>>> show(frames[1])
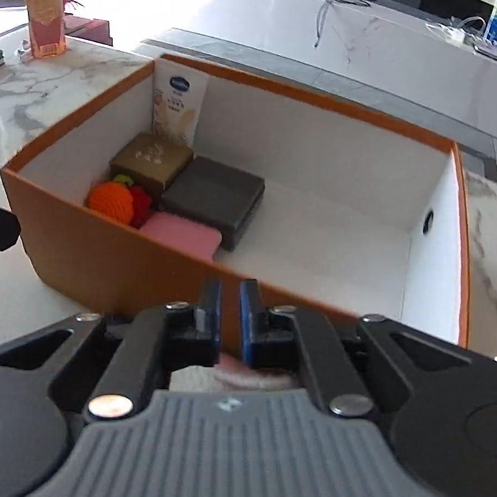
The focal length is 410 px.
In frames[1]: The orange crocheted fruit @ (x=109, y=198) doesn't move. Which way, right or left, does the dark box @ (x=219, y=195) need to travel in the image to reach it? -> Left.
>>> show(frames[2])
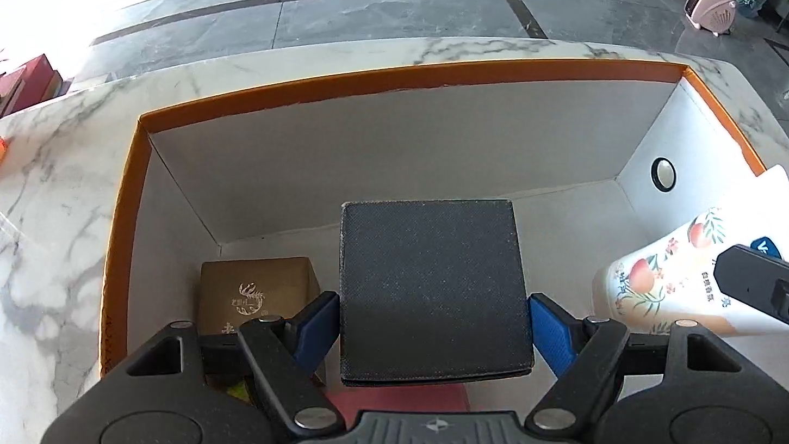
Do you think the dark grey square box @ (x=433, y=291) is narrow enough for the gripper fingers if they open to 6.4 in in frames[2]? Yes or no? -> Yes.
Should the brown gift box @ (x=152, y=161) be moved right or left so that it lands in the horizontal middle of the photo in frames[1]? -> Right.
